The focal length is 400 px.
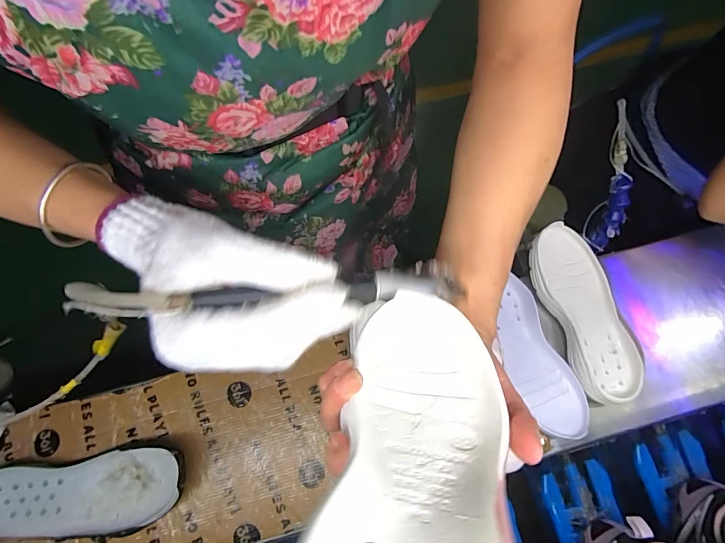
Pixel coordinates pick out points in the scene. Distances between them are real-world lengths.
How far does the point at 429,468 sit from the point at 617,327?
0.461 metres

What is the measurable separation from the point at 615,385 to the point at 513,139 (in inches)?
15.99

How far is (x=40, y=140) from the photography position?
288 mm

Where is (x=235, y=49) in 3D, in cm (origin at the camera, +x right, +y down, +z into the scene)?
(-6.0, -10.4, 19.1)

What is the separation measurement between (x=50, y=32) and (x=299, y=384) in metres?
0.445

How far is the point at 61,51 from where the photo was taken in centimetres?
18.0

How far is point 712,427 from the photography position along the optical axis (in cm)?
58.7

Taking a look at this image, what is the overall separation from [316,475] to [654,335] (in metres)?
0.505

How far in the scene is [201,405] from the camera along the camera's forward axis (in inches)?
20.44

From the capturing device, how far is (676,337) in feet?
1.900

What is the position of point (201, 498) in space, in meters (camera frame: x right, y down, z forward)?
(-0.203, 0.286, 0.484)

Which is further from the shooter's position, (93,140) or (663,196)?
(663,196)

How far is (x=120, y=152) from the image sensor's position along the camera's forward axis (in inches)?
13.56

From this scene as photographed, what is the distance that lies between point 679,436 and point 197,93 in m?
0.715

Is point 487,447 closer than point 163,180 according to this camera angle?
Yes

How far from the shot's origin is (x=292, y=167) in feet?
1.103

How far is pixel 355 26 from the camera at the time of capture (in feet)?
0.646

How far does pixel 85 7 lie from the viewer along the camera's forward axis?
0.164 m

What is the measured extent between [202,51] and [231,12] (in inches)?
0.92

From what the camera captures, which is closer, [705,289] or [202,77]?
[202,77]

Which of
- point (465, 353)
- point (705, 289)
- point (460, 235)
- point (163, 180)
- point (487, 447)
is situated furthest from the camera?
point (705, 289)

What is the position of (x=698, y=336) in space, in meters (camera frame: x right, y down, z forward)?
(0.467, 0.093, 0.579)

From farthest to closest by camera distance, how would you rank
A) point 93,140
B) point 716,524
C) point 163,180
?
point 716,524
point 93,140
point 163,180
